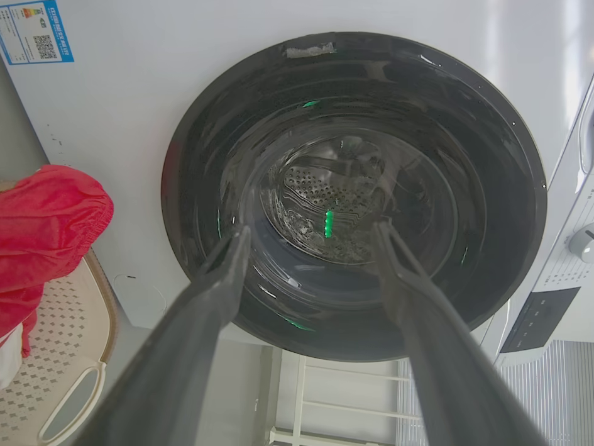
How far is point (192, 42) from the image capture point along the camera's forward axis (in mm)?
361

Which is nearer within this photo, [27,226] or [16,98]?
[27,226]

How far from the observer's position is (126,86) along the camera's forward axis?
40.9cm

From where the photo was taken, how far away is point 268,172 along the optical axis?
445 mm

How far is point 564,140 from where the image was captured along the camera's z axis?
0.328m

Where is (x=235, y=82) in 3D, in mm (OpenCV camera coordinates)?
(-68, -156, 341)

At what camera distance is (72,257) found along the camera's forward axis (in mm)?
404

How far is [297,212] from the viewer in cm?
50.5

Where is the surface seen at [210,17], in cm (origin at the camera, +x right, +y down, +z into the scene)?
(-9.8, -23.2, 34.3)

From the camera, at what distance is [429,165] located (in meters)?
0.370

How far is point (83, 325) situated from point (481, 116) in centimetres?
61.3

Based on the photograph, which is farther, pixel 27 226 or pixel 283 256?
pixel 283 256

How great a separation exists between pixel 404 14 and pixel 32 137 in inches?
22.40

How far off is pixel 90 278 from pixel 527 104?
1.959 ft

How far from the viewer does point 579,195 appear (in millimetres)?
360

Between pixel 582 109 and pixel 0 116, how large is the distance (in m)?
0.762

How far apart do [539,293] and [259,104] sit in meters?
0.503

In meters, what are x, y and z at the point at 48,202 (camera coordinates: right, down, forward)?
(-0.284, -0.023, 0.362)

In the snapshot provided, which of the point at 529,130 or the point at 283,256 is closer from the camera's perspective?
the point at 529,130

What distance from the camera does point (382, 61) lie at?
0.992 feet

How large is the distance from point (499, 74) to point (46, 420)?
2.262 ft
